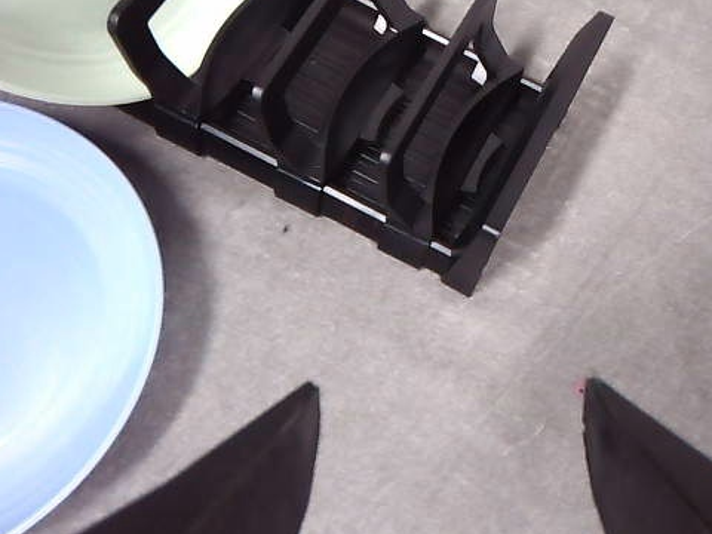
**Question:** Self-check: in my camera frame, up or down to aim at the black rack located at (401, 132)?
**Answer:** up

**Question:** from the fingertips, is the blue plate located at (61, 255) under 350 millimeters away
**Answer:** yes

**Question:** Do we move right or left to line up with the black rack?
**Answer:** left

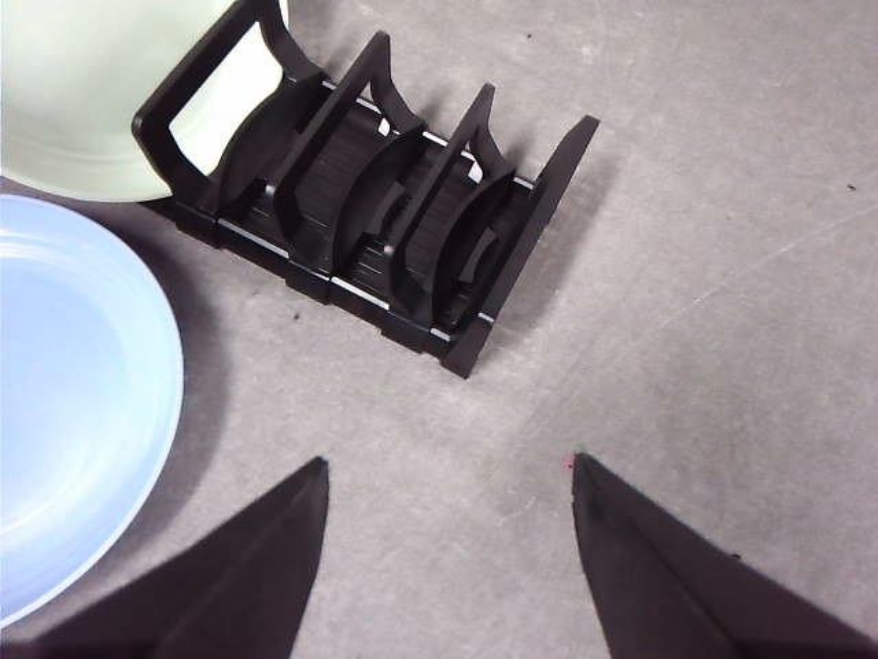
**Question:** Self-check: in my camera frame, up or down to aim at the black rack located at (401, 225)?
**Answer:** up

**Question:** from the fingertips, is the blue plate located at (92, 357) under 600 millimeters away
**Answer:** yes

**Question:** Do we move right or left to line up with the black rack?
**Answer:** left

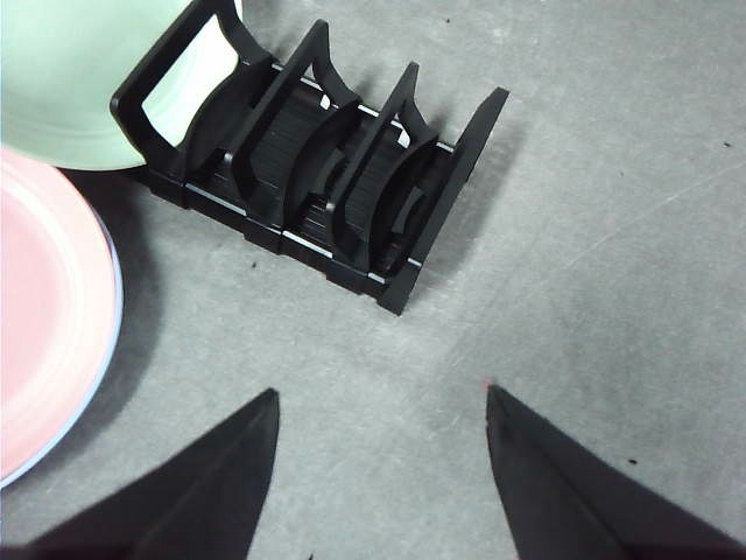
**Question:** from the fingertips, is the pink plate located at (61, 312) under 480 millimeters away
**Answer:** yes

